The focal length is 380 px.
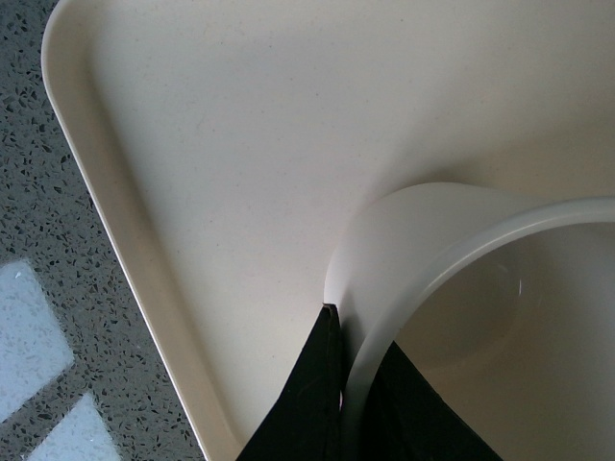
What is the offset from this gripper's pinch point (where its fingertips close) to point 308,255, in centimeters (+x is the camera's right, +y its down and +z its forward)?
(-0.8, -1.3, 6.0)

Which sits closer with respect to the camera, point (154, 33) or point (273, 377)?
point (154, 33)

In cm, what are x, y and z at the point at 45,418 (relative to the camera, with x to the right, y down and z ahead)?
(-11.5, 8.0, 16.7)

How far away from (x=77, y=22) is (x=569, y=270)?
0.643 feet

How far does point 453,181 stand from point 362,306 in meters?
0.10

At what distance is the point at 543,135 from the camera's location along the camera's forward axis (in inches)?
6.25

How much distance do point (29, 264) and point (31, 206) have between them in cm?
2.4

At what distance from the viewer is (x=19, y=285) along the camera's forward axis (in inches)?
6.25

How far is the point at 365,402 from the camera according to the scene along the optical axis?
0.07m

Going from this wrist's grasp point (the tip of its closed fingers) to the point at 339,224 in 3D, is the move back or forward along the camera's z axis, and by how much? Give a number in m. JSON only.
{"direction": "forward", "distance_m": 0.059}

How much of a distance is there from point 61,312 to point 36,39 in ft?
0.36

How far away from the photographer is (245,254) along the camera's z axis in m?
0.16

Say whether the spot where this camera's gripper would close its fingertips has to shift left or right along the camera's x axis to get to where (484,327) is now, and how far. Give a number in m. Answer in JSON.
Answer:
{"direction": "right", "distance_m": 0.065}

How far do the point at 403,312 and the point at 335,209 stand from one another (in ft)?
0.31

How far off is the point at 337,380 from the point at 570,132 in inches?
6.06

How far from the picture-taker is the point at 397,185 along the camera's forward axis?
0.522 feet

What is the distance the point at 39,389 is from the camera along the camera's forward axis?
6.49 inches

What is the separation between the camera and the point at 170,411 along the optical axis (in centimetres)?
16.9

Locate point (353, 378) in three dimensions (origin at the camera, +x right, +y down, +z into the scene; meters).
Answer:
(0.009, 0.027, 0.073)

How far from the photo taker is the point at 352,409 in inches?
2.91

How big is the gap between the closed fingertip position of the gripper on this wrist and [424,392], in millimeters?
36

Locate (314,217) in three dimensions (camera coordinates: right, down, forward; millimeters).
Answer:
(3, -8, 160)

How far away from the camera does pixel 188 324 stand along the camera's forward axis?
16.2cm
